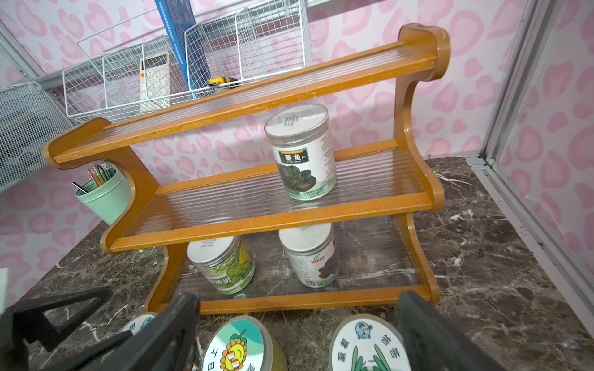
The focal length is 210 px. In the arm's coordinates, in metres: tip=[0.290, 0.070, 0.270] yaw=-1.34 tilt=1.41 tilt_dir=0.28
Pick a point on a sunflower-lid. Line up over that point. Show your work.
Sunflower-lid: at (237, 347)
Spot straight below the gripper: below the picture
Error right in the picture ≈ -0.117 m
Error up in the picture ≈ 0.048 m
Picture right, in the arm's axes = (cos(yaw), sin(yaw)) = (cos(-1.34), sin(-1.34)) = (0.229, -0.973)
Picture up, in the arm's axes = (-sin(yaw), cos(yaw)) = (0.973, 0.229)
Move = error right × picture right + error up × picture up = -0.117 × (0.229, -0.973) + 0.048 × (0.973, 0.229) = (0.020, 0.125) m
New position = tip + move = (0.290, 0.070) + (0.020, 0.125) = (0.310, 0.195) m
Length of the move = √(0.020² + 0.125²) = 0.127 m
Lined up before moving (within 0.02 m)? 0.127 ≥ 0.02, so no
